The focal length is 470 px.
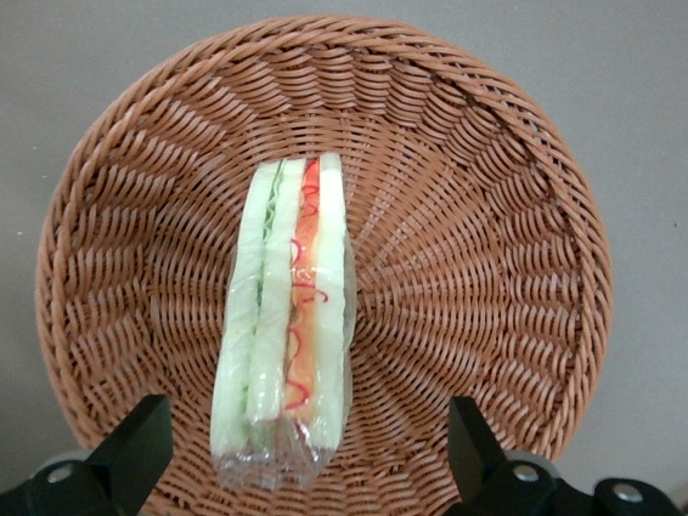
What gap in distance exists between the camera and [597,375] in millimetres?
242

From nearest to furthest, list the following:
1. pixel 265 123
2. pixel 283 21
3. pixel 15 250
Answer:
pixel 283 21, pixel 265 123, pixel 15 250

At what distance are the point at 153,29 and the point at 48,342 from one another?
7.17 inches

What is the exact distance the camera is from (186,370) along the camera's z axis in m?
0.290

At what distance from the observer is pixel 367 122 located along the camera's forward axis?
26.8 cm

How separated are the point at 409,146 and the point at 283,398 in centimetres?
16.1

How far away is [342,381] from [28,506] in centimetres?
10.9

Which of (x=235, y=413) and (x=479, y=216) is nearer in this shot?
(x=235, y=413)

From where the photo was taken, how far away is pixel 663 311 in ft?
0.984

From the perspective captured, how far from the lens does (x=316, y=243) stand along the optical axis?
209mm

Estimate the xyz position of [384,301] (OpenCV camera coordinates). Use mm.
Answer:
(24, 26, 277)

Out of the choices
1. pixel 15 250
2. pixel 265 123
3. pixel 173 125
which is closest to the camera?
pixel 173 125

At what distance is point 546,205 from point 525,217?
0.018 meters

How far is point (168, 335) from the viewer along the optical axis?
285 millimetres

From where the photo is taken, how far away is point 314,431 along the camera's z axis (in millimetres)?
173

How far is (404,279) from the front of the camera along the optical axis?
0.277 metres

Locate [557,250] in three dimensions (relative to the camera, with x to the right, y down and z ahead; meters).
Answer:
(0.112, -0.004, 0.245)

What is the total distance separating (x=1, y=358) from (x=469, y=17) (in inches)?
13.93

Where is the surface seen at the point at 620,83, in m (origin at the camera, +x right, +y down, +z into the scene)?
(0.165, -0.104, 0.276)

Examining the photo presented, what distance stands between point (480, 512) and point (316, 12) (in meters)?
0.265

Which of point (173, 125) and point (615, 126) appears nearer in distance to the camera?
point (173, 125)

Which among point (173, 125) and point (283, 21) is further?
point (173, 125)

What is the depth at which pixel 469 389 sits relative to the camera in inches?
11.33
